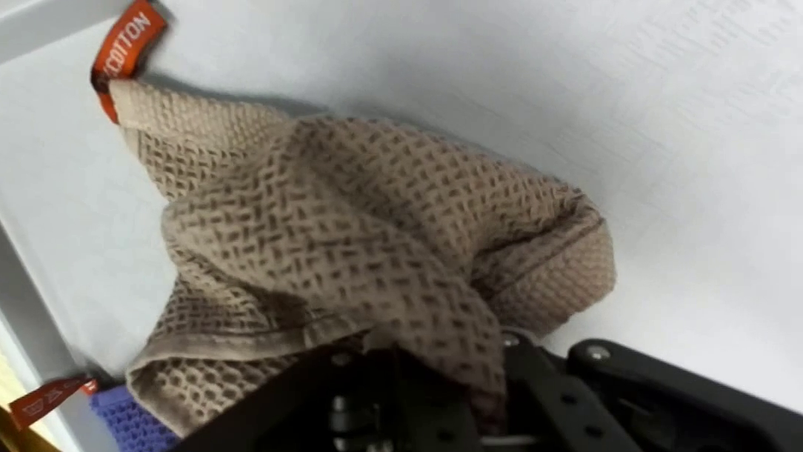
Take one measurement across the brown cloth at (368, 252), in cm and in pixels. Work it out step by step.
Actual span ≈ 12.6 cm
Endpoints: (171, 257), (611, 247)
Span in pixels = √((611 - 171)² + (257 - 247)²) = 440 px
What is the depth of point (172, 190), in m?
0.191
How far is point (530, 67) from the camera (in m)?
0.158
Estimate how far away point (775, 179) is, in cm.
15.6
